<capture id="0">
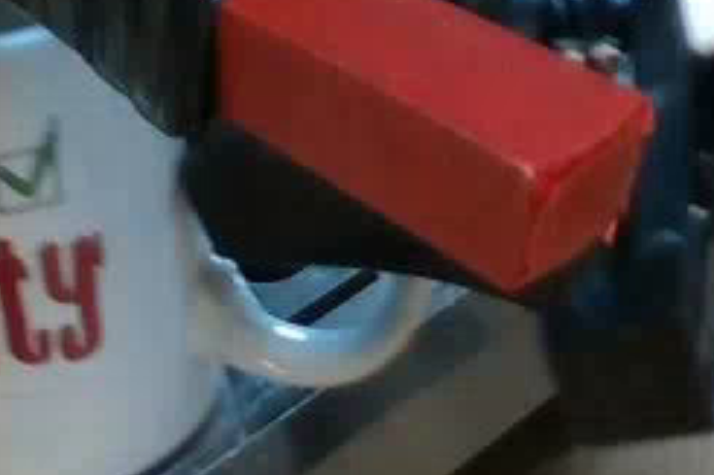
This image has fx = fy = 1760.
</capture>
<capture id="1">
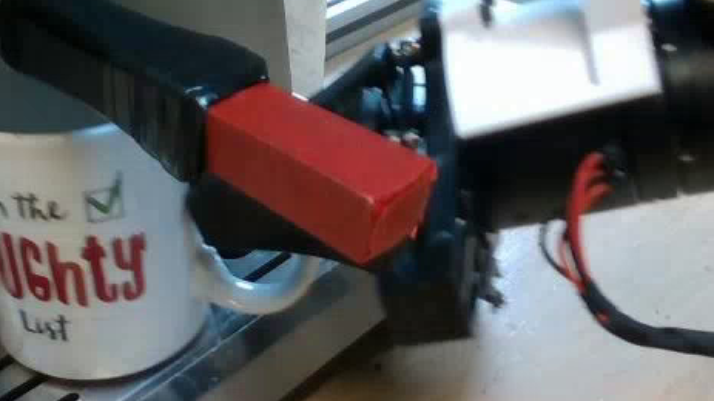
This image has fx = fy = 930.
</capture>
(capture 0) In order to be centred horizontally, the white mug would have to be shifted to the right.
